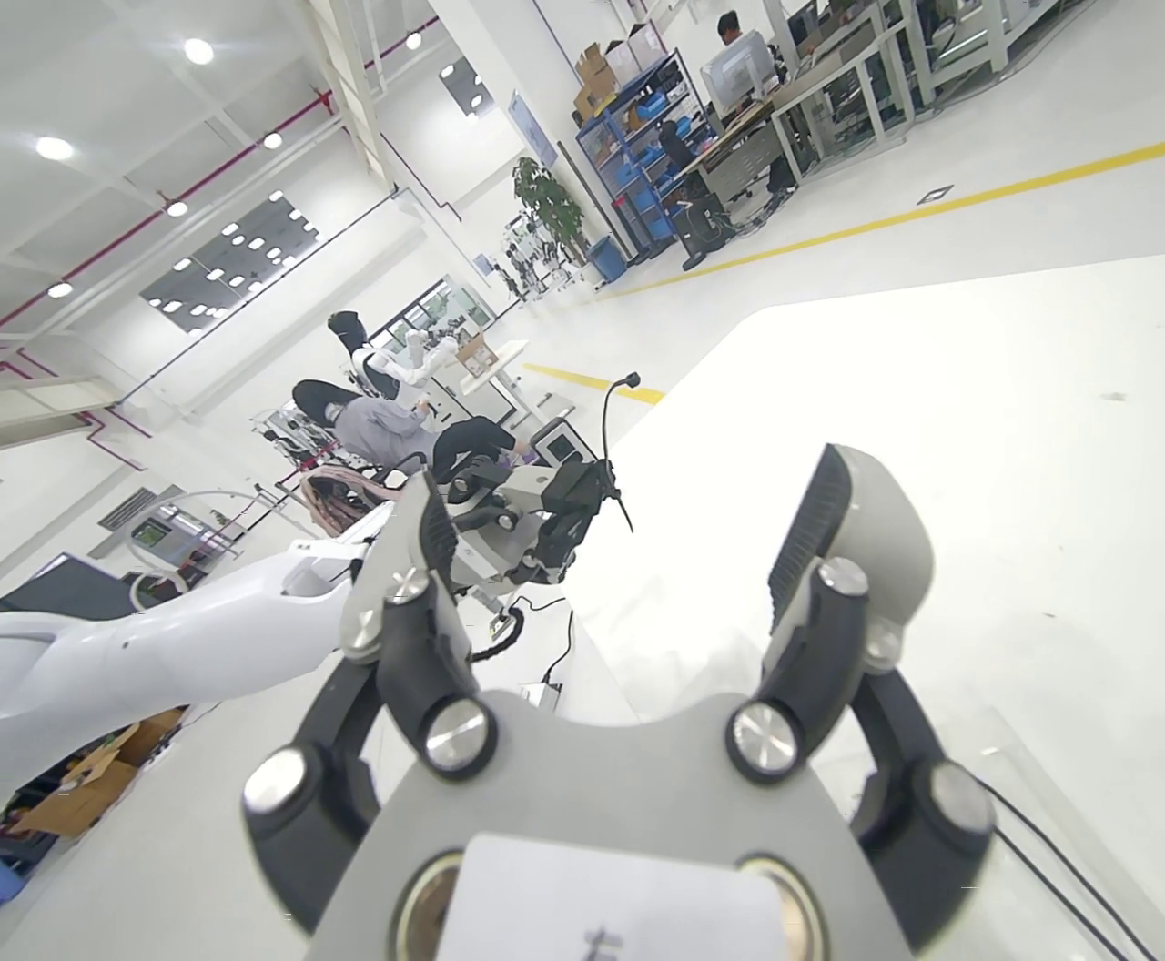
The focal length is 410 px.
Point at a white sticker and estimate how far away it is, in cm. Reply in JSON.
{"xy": [523, 899], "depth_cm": 4.3}
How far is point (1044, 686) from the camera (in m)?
0.216
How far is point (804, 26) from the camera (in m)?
3.514
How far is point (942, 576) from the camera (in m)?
0.280
